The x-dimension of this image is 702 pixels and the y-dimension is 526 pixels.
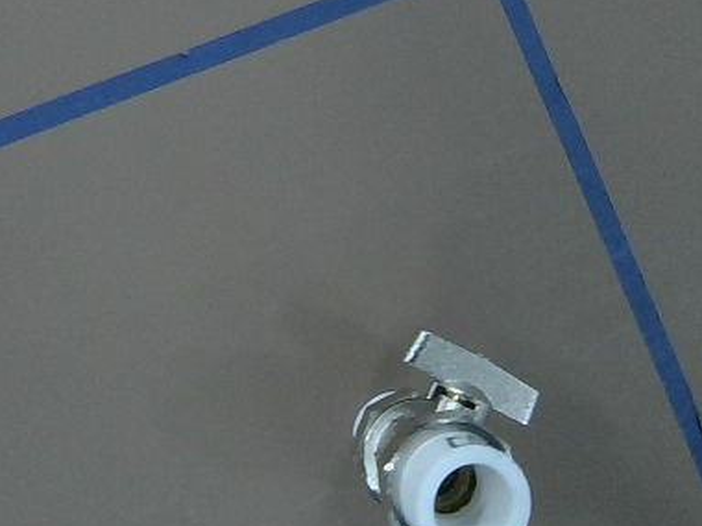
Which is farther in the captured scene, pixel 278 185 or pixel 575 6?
pixel 575 6

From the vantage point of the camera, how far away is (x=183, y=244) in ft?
1.064

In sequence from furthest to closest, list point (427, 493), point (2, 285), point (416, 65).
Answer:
point (416, 65) > point (2, 285) > point (427, 493)

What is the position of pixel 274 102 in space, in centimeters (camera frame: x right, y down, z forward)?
(-3.0, -6.3, 33.0)

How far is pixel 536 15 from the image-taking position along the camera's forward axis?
350 millimetres

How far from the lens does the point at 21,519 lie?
31.5 centimetres

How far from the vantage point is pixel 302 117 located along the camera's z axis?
0.332m

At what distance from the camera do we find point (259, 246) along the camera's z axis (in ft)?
1.081

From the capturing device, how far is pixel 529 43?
13.76 inches

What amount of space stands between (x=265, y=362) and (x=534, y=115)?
14.7 cm

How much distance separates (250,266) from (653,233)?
167 mm

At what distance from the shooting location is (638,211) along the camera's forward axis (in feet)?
1.178

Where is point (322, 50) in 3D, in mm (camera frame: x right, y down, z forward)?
(-11, -84, 333)

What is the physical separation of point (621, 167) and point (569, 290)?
0.185 feet

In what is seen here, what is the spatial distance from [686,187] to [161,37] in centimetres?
22.4

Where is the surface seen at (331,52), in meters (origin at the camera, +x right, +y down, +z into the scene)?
(-0.008, -0.083, 0.334)

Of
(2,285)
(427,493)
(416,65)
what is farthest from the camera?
(416,65)

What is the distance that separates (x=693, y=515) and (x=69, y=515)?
0.248 m

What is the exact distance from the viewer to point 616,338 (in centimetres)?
35.7

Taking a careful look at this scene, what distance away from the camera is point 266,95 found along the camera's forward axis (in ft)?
1.081

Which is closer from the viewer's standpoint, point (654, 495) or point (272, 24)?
point (272, 24)

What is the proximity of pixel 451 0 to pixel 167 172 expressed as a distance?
13.4 centimetres
